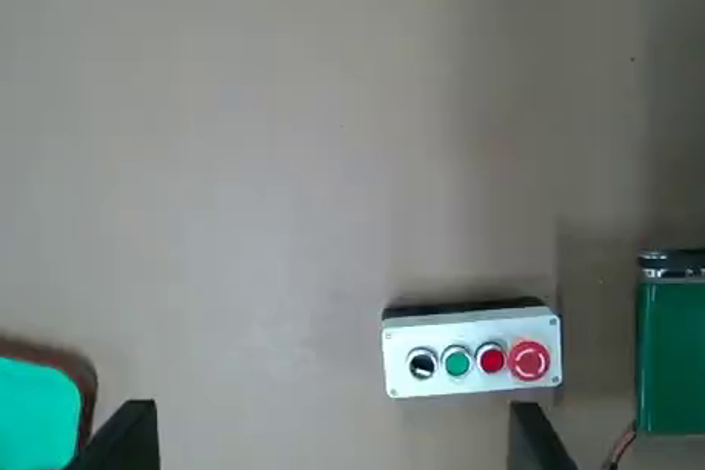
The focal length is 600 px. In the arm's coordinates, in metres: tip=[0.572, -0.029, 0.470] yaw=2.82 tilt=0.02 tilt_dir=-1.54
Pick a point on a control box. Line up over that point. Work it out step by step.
Control box: at (473, 350)
Spot straight below the gripper: (371, 217)
Gap right in the image ~ 0.098 m
Gap up in the image ~ -0.122 m
Image right, in the arm's axes = (cos(yaw), sin(yaw)) = (cos(2.82), sin(2.82)) = (-0.949, 0.316)
Image up, in the arm's axes = (-sin(yaw), cos(yaw)) = (-0.316, -0.949)
Move = gap right * image right + gap up * image up = 0.098 * (-0.949, 0.316) + (-0.122) * (-0.316, -0.949) = (-0.054, 0.147) m
New position = tip + move = (0.572, -0.029) + (-0.054, 0.147) = (0.518, 0.118) m
Length of the move = sqrt((-0.054)**2 + 0.147**2) = 0.157 m
Lined up before the move (within 0.02 m)? 0.157 >= 0.02, so no
